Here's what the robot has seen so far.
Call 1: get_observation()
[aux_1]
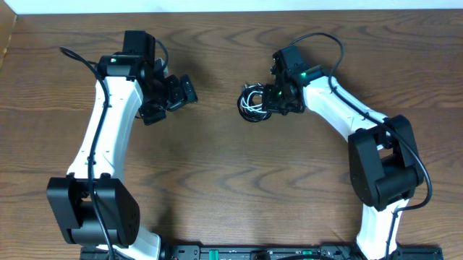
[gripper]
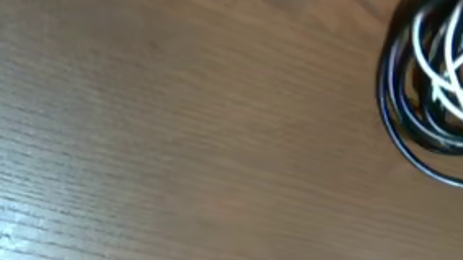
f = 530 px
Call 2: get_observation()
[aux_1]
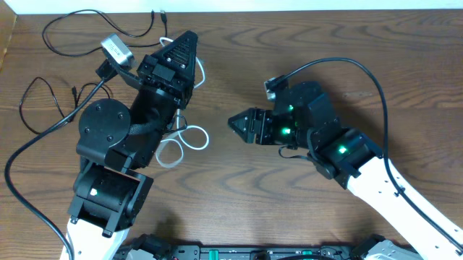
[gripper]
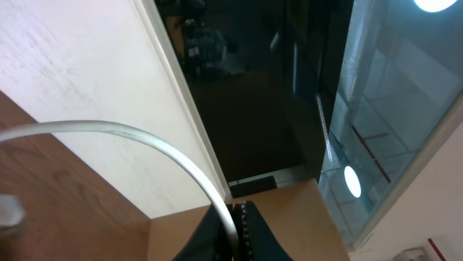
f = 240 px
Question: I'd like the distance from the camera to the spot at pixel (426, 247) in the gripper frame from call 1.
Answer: 0.346m

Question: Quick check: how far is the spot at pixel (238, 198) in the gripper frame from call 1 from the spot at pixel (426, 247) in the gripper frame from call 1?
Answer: 0.143m

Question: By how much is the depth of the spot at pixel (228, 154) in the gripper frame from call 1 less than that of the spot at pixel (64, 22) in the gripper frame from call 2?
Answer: 0.167m

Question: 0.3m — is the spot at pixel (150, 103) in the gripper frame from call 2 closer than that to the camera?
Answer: nope

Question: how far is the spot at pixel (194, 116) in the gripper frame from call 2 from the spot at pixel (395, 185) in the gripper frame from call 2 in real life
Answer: 1.318m

